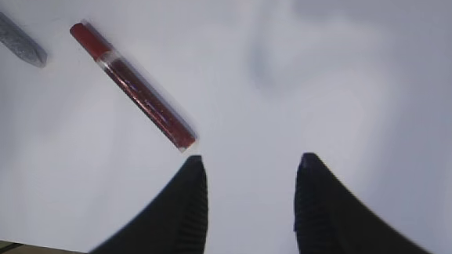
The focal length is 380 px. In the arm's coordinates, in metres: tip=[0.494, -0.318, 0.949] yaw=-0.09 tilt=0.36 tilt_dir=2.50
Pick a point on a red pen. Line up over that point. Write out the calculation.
Red pen: at (113, 64)
Where the gripper would land: (313, 70)
Error right in the picture: about -0.154 m
Error up in the picture: about -0.003 m
Picture right, in the arm's axes = (cos(yaw), sin(yaw)) = (cos(-0.09), sin(-0.09)) = (0.996, -0.090)
Picture up, in the arm's axes = (-sin(yaw), cos(yaw)) = (0.090, 0.996)
Move = error right * picture right + error up * picture up = -0.154 * (0.996, -0.090) + (-0.003) * (0.090, 0.996) = (-0.154, 0.011) m
New position = tip + move = (0.494, -0.318) + (-0.154, 0.011) = (0.340, -0.307) m
Distance to move = sqrt((-0.154)^2 + 0.011^2) = 0.154 m
Already lined up (within 0.02 m)? 0.154 >= 0.02, so no
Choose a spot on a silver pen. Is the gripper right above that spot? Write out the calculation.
Silver pen: at (14, 38)
Where the gripper would land: (313, 70)
Error right in the picture: about -0.249 m
Error up in the picture: about 0.013 m
Picture right, in the arm's axes = (cos(yaw), sin(yaw)) = (cos(-0.09), sin(-0.09)) = (0.996, -0.090)
Picture up, in the arm's axes = (-sin(yaw), cos(yaw)) = (0.090, 0.996)
Move = error right * picture right + error up * picture up = -0.249 * (0.996, -0.090) + 0.013 * (0.090, 0.996) = (-0.247, 0.035) m
New position = tip + move = (0.494, -0.318) + (-0.247, 0.035) = (0.247, -0.283) m
Distance to move = sqrt((-0.247)^2 + 0.035^2) = 0.249 m
Lined up (within 0.02 m)? 0.249 >= 0.02, so no
